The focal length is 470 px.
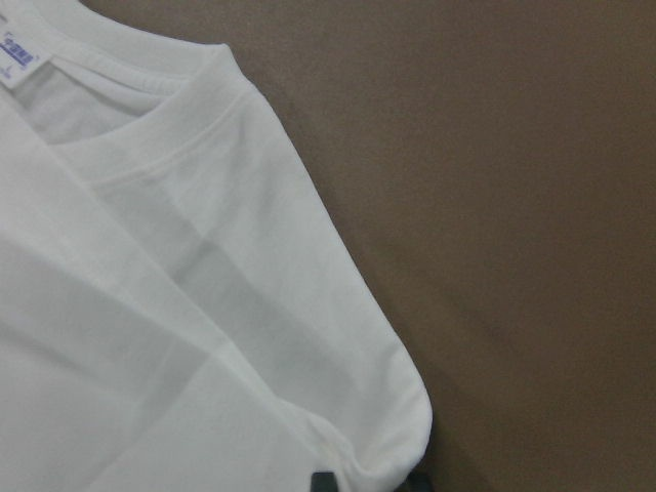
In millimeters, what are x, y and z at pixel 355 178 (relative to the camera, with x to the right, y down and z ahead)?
(10, -27, 192)

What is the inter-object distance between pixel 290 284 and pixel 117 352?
72 millimetres

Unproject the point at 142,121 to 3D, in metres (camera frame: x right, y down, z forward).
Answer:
(-0.079, -0.052, 0.201)

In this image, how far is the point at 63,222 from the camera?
19.6 centimetres

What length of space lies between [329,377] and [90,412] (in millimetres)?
94

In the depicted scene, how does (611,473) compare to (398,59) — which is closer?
(611,473)

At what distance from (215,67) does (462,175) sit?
11.3cm

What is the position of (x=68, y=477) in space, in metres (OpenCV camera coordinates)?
(-0.099, 0.088, 0.179)

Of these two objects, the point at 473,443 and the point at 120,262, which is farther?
the point at 120,262

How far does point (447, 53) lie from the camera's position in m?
0.200

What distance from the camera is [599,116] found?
18.9cm

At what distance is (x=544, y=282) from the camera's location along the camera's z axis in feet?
0.583

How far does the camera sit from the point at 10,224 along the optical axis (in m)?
0.196

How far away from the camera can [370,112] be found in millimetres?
197

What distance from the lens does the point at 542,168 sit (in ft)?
0.611

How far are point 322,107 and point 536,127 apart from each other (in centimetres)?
8.7

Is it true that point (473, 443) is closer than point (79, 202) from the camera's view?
Yes

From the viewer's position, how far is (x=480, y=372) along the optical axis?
6.83 inches

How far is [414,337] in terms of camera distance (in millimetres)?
178

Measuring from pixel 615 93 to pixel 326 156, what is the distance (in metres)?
0.119
